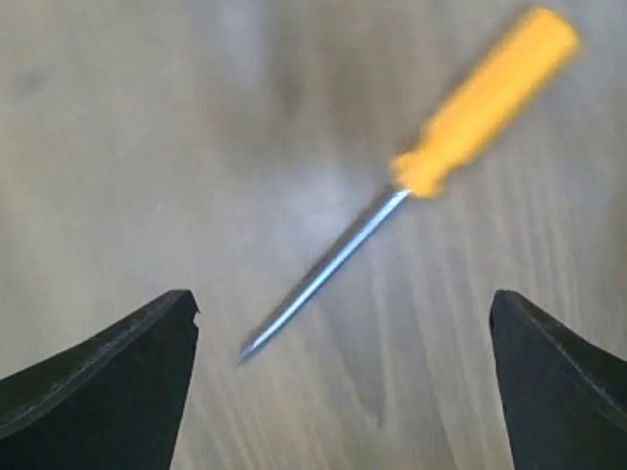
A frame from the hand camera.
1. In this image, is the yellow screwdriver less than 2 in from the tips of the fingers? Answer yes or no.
no
